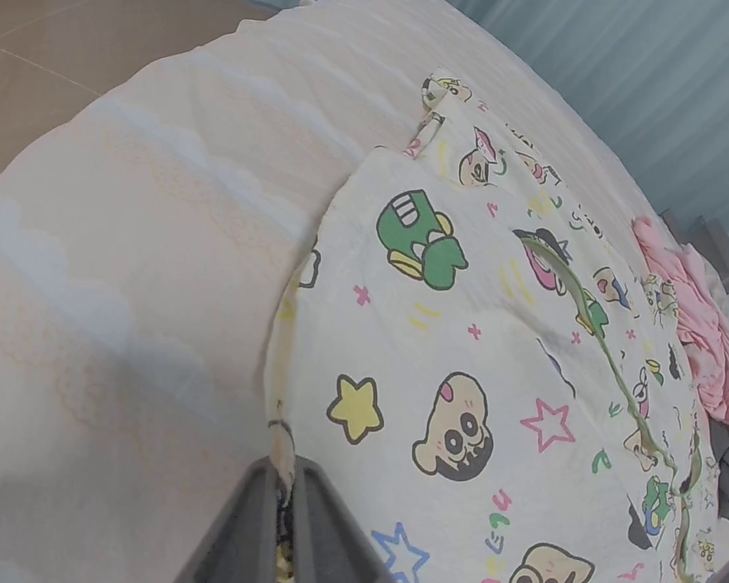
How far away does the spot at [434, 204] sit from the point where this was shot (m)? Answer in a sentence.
The spot at [434, 204] lies at roughly 0.152 meters from the camera.
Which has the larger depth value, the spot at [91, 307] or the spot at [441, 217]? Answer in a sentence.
For the spot at [91, 307] versus the spot at [441, 217], the deeper object is the spot at [441, 217].
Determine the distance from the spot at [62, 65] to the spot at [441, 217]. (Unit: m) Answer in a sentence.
The actual distance between the spot at [62, 65] and the spot at [441, 217] is close to 1.024 meters.
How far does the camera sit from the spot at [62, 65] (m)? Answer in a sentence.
The scene depth at the spot at [62, 65] is 0.531 meters.
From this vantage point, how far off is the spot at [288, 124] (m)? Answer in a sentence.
The z-distance from the camera to the spot at [288, 124] is 0.163 meters.
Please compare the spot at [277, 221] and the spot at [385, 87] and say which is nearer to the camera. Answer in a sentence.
Depth-wise, of the spot at [277, 221] and the spot at [385, 87], the nearer is the spot at [277, 221].
